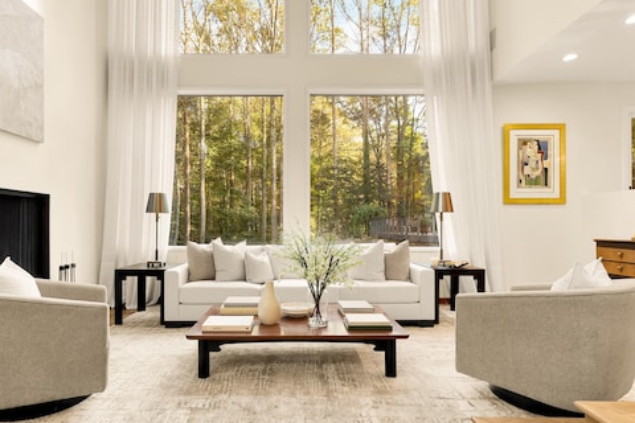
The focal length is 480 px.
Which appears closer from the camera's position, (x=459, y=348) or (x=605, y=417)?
(x=605, y=417)

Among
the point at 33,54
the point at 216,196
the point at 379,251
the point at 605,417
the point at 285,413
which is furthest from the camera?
the point at 216,196

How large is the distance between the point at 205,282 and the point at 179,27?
123 inches

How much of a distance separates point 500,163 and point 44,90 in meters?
4.84

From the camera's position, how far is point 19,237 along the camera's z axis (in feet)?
12.6

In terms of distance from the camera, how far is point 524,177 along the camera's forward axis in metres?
5.81

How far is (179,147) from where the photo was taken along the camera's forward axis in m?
5.79

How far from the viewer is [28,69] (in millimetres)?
3819

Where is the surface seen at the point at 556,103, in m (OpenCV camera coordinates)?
(2.77, -1.25, 5.85)

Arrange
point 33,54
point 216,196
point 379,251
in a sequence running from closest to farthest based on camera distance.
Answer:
1. point 33,54
2. point 379,251
3. point 216,196

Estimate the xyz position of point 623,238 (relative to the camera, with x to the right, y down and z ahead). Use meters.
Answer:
(2.97, 0.27, 4.87)

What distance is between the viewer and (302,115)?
5.79 metres

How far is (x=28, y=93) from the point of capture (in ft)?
12.5

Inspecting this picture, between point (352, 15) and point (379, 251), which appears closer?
point (379, 251)

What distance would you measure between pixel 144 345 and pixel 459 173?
3855 mm

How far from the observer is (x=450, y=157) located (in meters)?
5.65

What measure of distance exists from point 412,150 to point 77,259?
156 inches

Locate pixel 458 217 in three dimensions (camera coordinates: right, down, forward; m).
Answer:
(1.60, 0.07, 5.61)

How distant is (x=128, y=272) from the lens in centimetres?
455

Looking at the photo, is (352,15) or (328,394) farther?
(352,15)

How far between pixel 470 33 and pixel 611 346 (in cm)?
431

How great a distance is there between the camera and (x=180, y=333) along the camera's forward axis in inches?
160

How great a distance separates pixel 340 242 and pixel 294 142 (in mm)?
1318
